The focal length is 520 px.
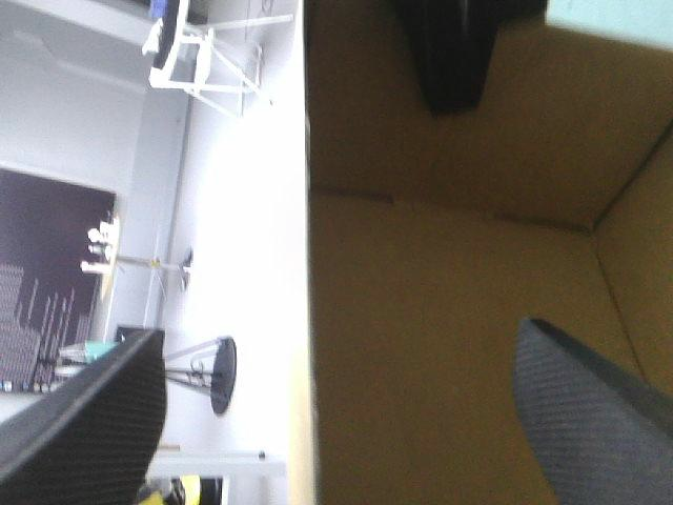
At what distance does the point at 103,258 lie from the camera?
16.830ft

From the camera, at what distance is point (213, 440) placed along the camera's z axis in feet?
11.319

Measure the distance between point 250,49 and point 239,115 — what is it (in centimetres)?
53.3

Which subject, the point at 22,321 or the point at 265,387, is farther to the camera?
the point at 22,321

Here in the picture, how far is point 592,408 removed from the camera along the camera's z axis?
0.087 meters

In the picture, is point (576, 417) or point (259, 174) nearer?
point (576, 417)

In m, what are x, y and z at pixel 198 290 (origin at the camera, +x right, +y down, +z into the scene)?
(-1.150, 0.552, 4.469)

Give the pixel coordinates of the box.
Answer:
[452, 285]

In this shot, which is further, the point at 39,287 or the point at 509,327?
the point at 39,287

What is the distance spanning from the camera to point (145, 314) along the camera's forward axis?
518.4 cm

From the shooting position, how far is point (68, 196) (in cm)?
509.6

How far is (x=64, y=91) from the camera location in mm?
4996

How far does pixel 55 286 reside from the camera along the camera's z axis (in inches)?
192.69

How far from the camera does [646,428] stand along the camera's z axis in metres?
0.074

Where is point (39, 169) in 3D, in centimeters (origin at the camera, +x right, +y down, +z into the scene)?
(-272.8, -53.0, 489.6)

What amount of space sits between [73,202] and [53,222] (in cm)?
26.3

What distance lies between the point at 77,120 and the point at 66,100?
0.669ft

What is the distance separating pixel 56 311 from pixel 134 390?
17.834ft
